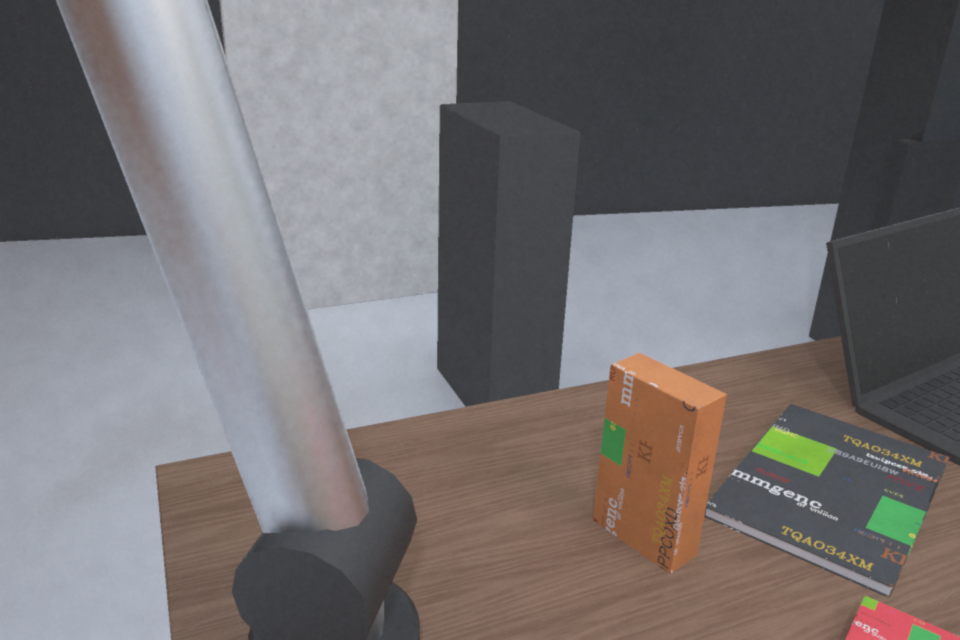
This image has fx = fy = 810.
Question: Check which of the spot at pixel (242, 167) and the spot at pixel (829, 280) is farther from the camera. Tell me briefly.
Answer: Farther: the spot at pixel (829, 280)

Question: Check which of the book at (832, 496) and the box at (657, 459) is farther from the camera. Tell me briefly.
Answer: Farther: the book

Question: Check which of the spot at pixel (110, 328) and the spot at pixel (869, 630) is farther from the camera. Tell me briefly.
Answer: Farther: the spot at pixel (110, 328)

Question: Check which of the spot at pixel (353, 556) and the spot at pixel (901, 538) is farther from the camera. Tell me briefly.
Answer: Farther: the spot at pixel (901, 538)

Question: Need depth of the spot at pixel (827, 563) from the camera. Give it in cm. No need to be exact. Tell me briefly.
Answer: Around 70 centimetres.

